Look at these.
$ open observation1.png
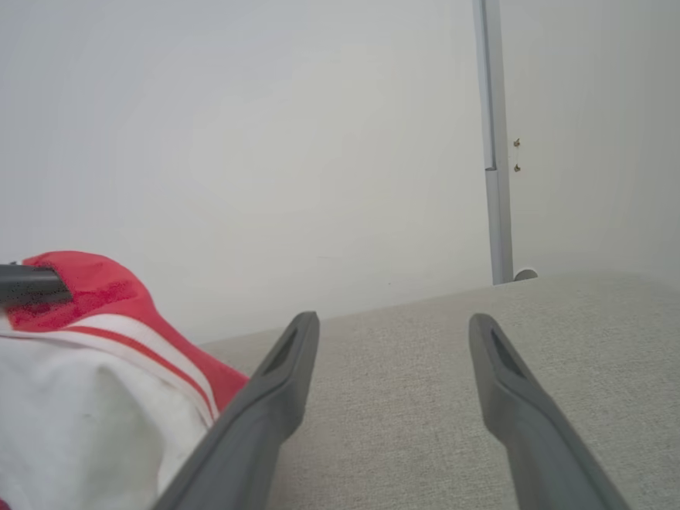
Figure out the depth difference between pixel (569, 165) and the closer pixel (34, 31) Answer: 79 millimetres
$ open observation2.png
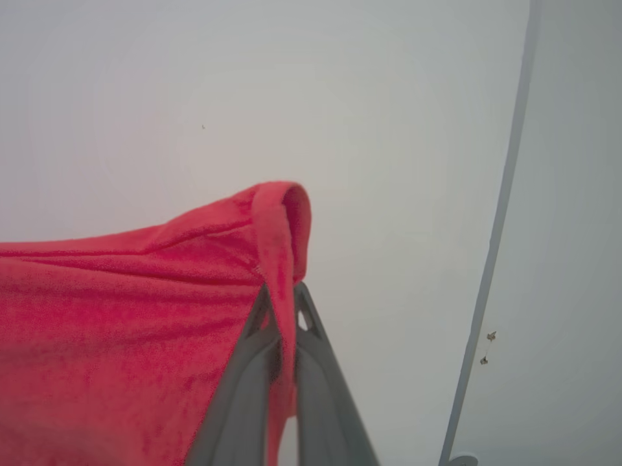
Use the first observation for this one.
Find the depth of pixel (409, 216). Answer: 539 millimetres
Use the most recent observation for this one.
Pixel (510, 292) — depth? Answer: 352 millimetres
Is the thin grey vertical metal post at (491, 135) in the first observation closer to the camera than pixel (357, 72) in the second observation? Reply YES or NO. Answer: NO
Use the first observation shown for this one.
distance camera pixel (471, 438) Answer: 230 millimetres
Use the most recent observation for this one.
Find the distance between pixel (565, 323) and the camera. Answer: 382 millimetres
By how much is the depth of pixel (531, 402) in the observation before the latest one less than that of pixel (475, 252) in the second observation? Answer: 250 millimetres
